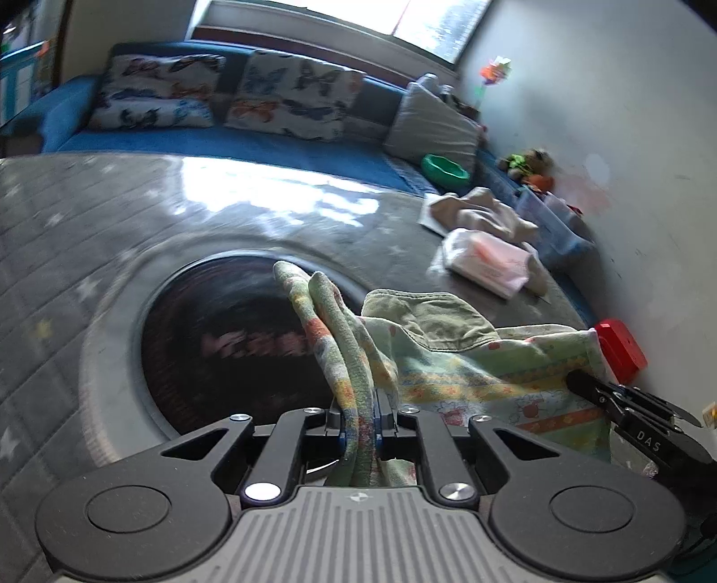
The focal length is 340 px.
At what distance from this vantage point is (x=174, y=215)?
0.34 metres

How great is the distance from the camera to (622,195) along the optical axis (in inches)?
50.49

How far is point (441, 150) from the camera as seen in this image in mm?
1778

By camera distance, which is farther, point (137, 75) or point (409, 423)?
point (137, 75)

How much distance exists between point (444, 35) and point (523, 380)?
10.125 feet

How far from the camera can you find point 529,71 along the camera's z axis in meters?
1.66

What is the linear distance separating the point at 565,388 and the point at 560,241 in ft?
4.92

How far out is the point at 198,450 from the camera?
0.247 feet

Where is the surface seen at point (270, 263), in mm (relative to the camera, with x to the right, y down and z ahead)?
(-98, -57, 349)

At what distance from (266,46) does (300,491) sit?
2.21 m

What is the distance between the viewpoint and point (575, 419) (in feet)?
0.76

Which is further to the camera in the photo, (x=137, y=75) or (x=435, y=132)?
(x=435, y=132)

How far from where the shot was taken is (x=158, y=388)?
215 mm

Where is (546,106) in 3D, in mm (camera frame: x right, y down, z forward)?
(1217, -1369, 1617)

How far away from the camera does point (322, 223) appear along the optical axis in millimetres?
434

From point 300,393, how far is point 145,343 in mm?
137

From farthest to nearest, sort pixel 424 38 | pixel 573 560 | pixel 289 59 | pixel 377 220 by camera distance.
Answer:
pixel 424 38
pixel 289 59
pixel 377 220
pixel 573 560

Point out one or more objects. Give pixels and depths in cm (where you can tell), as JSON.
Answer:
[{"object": "patterned cloth", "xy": [471, 372]}, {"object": "quilted table cover", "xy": [278, 197], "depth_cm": 43.7}, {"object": "grey quilted table", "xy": [67, 251]}]
